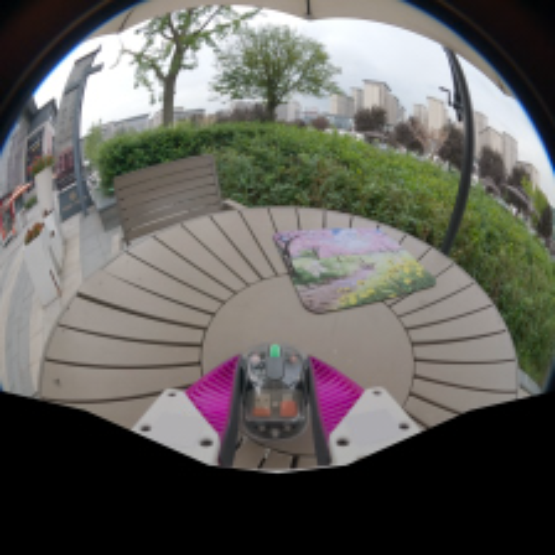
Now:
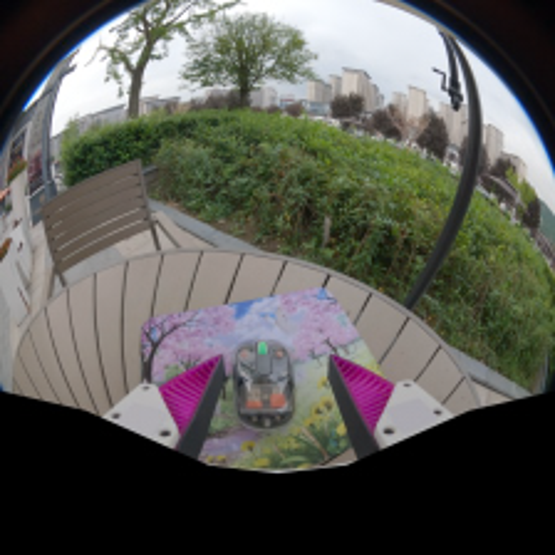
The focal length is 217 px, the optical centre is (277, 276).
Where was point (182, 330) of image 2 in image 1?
[302, 237]
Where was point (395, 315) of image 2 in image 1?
[421, 246]
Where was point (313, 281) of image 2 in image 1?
[370, 226]
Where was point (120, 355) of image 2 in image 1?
[257, 249]
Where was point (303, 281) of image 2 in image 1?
[365, 225]
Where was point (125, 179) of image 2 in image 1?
[199, 168]
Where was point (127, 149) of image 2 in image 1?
[167, 155]
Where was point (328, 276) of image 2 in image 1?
[378, 225]
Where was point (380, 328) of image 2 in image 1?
[413, 249]
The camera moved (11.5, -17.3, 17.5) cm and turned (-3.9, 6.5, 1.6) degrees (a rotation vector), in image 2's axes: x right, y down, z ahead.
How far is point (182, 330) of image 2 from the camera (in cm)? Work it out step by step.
In image 1: (302, 237)
Lens distortion: too large to triangulate
Estimated depth ≈ 24.3 cm
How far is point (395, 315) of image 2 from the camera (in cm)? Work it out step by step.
In image 1: (421, 246)
Lens distortion: too large to triangulate
Estimated depth ≈ 29.5 cm
